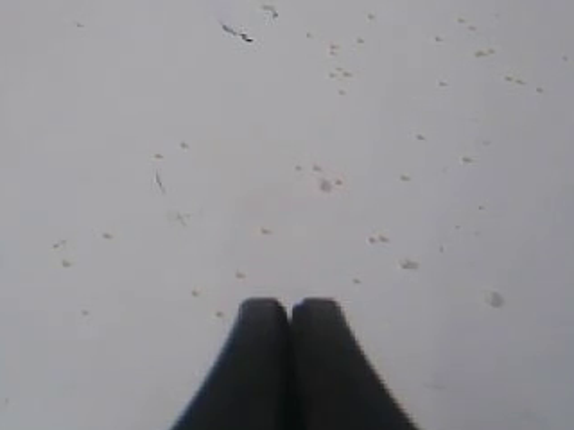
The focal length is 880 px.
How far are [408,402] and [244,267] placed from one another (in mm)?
59

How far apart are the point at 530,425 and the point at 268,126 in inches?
4.73

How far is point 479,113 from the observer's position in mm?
289

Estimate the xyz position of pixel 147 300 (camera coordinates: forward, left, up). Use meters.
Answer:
(0.252, 0.039, -0.024)

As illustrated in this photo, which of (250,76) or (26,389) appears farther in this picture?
(250,76)

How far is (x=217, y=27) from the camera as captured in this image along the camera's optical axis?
31.5 centimetres

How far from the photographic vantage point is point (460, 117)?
0.945 ft

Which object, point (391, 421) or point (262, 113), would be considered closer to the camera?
point (391, 421)

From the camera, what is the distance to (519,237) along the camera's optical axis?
0.858ft

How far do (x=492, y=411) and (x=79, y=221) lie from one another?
0.13 meters

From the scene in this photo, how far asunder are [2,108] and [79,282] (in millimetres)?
76

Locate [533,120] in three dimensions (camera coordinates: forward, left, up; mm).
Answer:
(286, -80, 31)

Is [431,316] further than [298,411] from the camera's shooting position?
Yes

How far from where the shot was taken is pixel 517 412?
232mm

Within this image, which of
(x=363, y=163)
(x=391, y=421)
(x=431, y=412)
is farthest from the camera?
(x=363, y=163)

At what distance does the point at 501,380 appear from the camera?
9.33 inches

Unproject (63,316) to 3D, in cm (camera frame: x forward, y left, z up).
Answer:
(25.0, 6.2, -2.8)

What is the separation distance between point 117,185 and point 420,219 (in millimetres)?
94

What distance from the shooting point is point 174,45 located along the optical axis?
0.31 m

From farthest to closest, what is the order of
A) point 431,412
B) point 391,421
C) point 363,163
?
point 363,163 → point 431,412 → point 391,421

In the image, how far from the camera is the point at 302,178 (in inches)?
10.84

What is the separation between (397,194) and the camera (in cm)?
27.1

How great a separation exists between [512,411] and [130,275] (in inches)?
4.33
